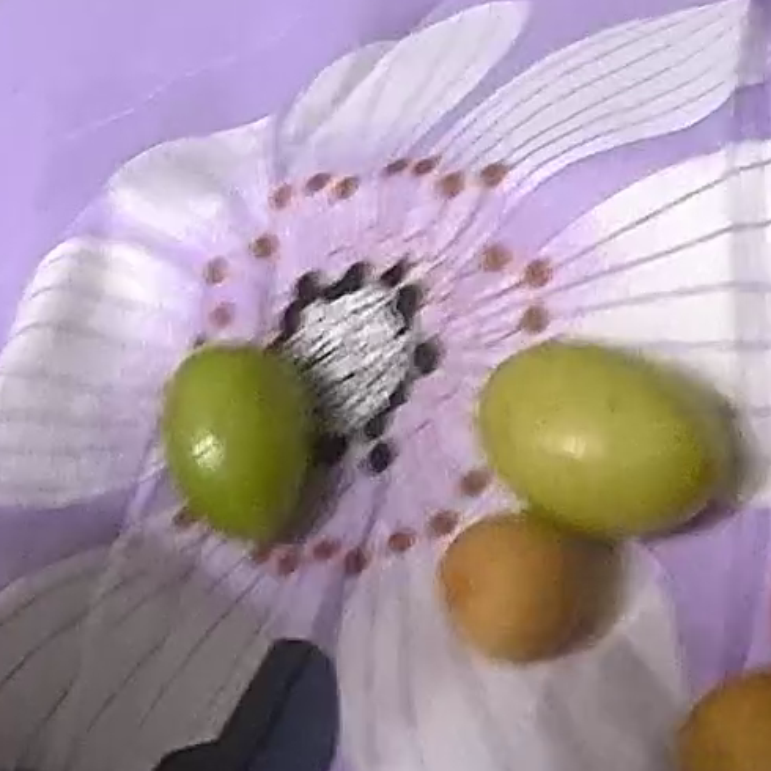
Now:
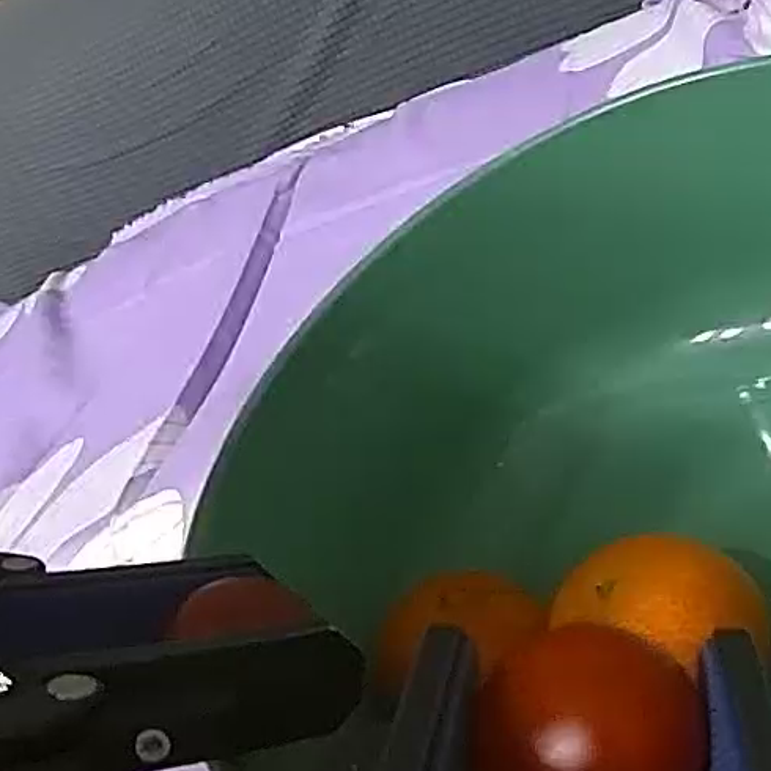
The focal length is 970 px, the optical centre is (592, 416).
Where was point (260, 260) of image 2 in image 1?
out of view
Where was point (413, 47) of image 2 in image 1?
out of view
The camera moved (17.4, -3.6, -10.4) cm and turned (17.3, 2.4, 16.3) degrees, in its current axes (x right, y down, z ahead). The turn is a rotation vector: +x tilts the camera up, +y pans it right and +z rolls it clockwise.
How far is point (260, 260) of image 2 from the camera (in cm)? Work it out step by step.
Match in image 1: out of view, so can't triangulate
Depth by eye ~ 45.8 cm
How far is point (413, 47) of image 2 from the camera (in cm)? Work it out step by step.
Match in image 1: out of view, so can't triangulate
Depth by eye ~ 57.2 cm
